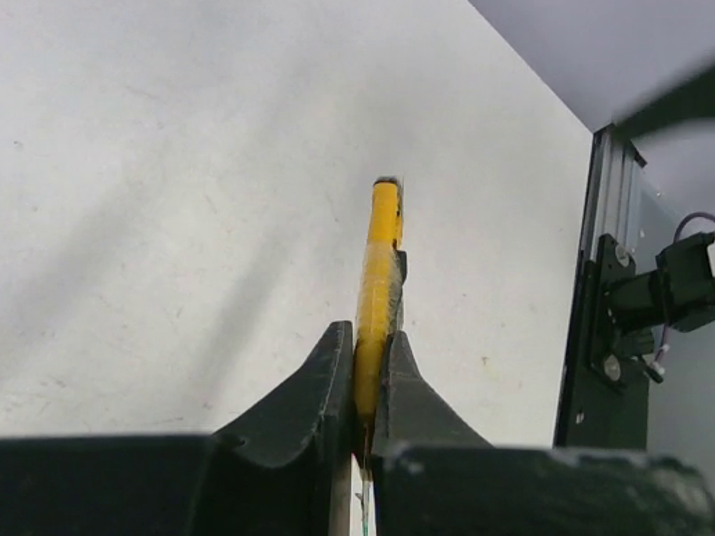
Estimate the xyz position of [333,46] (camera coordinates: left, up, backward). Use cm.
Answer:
(2.1, 20.0, -49.3)

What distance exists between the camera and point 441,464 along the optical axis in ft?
0.104

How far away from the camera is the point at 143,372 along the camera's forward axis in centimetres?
31.5

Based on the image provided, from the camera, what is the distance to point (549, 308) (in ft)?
1.843

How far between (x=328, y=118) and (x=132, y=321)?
236 millimetres

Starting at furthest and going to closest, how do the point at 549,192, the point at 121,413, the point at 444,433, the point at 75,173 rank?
the point at 549,192
the point at 75,173
the point at 121,413
the point at 444,433

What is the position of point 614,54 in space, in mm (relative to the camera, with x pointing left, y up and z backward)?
(-339, 282, -698)

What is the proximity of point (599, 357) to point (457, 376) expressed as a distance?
21.5 cm

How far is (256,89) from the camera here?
0.427m

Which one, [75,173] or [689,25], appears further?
[689,25]

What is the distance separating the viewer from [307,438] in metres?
0.074

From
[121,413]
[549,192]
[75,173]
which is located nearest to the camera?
[121,413]

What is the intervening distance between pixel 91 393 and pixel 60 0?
250 mm

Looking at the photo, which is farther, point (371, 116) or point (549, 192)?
point (549, 192)

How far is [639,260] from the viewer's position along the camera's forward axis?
2.327 ft

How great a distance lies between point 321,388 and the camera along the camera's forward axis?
9.7 centimetres

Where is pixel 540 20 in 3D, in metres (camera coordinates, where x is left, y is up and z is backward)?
(-0.238, 0.324, -0.698)

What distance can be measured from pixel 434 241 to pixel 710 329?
21.89 inches

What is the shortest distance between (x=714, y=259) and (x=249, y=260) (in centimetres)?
45.1

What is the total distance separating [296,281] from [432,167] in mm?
201

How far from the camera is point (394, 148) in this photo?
1.633 ft

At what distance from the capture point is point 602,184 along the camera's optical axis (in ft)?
2.344

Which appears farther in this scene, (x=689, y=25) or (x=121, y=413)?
(x=689, y=25)
